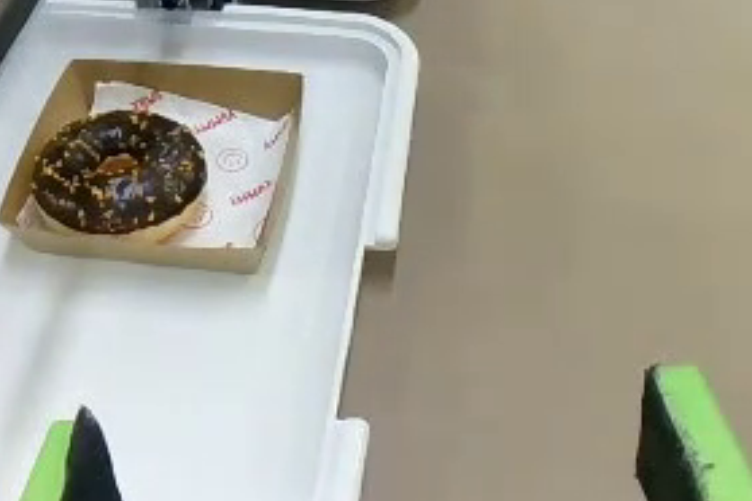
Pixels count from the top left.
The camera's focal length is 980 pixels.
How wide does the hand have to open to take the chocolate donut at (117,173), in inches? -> ~3.6in
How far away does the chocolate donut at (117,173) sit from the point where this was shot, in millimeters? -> ~511mm
